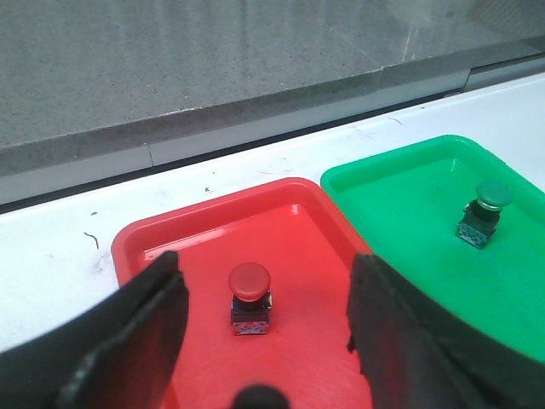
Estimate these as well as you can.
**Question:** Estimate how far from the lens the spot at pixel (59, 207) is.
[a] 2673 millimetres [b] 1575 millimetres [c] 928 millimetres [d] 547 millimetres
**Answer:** d

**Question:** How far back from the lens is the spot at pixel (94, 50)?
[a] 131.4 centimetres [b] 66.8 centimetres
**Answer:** b

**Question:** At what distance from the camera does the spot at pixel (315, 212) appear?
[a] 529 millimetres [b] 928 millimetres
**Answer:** a

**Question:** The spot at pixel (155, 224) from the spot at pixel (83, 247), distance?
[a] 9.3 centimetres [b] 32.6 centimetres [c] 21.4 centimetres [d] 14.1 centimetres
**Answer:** a

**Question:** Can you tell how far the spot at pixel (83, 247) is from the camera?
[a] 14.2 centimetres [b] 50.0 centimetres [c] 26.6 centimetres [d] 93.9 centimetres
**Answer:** b

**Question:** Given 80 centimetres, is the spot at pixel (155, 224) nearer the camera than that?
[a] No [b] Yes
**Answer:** b

